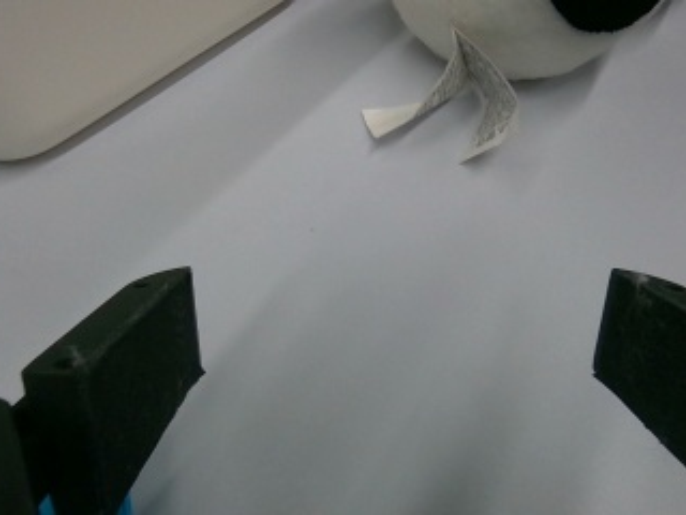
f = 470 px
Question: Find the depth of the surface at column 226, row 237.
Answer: 20.9cm

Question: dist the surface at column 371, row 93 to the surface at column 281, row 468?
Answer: 20.1cm

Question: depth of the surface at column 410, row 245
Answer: 20.2cm

